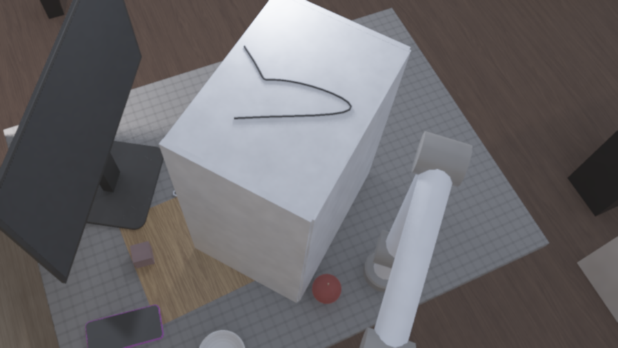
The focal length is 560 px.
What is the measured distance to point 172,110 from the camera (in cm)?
144.9

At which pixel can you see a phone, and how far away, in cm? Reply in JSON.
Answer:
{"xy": [125, 329], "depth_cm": 118.5}

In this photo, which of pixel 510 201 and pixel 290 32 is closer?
pixel 290 32

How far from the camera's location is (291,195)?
838 millimetres

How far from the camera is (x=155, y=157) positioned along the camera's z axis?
137.2 cm

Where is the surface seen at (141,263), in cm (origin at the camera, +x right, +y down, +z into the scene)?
(-37.0, 19.7, 123.5)

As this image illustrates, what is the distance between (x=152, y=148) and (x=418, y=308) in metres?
1.295

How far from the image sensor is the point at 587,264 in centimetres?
226.2

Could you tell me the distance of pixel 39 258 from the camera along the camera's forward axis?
971mm

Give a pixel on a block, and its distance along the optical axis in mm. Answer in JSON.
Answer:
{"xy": [142, 255], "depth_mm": 1227}

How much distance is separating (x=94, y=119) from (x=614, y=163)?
196.9 cm

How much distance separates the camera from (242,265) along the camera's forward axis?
120.7 cm

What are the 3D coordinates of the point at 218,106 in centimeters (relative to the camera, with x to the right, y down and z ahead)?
(-14.6, -10.8, 90.2)

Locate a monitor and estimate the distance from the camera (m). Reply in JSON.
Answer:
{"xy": [78, 142], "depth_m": 1.061}

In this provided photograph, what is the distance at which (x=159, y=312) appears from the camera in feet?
3.957

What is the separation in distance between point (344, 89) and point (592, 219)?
192.0 centimetres

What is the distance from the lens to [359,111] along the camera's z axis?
914 millimetres

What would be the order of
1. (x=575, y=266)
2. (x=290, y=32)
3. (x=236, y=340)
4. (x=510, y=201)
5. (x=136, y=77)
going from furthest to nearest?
(x=136, y=77) > (x=575, y=266) > (x=510, y=201) > (x=236, y=340) > (x=290, y=32)

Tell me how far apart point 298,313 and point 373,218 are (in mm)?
290

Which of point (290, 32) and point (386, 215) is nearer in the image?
point (290, 32)
